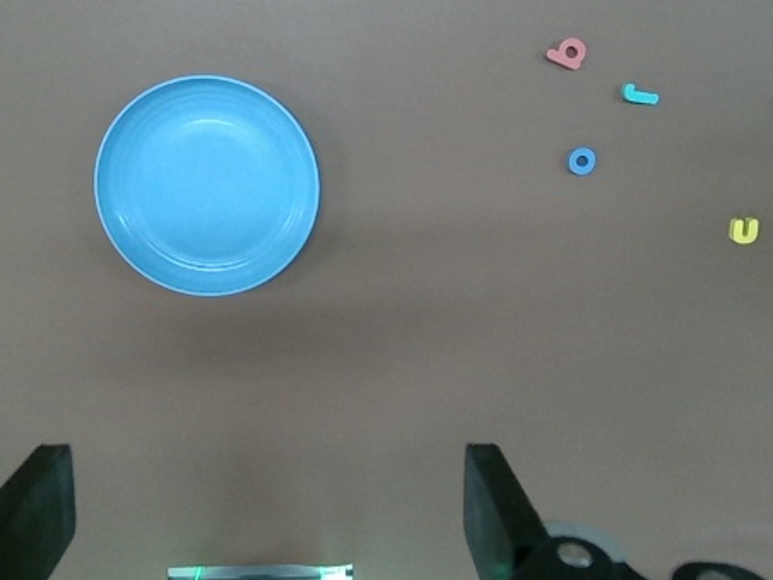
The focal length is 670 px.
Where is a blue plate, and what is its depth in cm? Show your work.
Location: (207, 173)
Endpoints: (94, 185), (318, 185)
Size in pixels = 318 - 94 = 224 px
True size ≈ 19.8 cm
Depth = focal length × true size / size in pixels = 670 × 19.8 / 224 = 59.2 cm
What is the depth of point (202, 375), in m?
0.647
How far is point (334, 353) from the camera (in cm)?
64.6
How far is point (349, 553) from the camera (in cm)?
69.2
